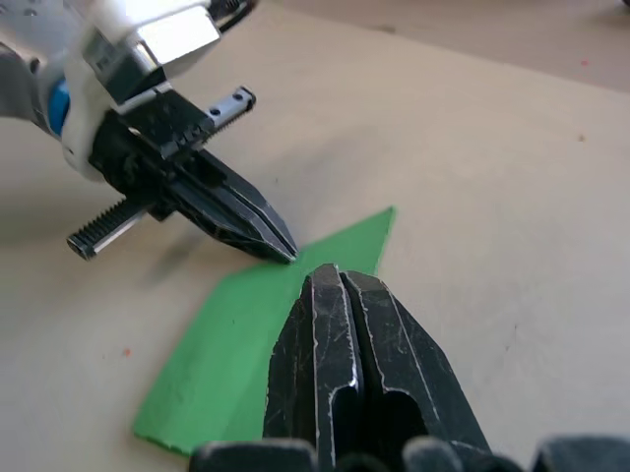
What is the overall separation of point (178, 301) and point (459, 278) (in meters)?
0.13

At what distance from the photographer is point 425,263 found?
17.3cm

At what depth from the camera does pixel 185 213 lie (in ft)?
0.66

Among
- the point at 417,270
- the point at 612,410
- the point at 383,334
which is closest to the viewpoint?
the point at 383,334

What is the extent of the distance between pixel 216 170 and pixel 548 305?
0.544ft

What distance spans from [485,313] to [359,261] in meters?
0.06

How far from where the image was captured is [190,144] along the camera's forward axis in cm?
18.7

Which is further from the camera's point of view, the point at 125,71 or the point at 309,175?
the point at 309,175

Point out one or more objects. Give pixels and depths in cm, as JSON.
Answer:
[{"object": "paper", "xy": [246, 335], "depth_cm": 16.5}]

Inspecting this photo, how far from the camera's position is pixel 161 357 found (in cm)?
16.7

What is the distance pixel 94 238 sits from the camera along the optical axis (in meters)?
0.18

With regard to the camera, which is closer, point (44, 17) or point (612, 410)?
point (612, 410)

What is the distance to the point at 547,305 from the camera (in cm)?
15.1

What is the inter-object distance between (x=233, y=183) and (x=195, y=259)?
0.146 feet

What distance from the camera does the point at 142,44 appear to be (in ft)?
0.45

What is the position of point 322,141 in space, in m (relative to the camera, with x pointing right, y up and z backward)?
(0.004, 0.058, -0.240)

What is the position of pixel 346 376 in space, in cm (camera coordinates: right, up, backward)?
(0.5, -2.2, -6.1)

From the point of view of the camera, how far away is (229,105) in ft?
0.66
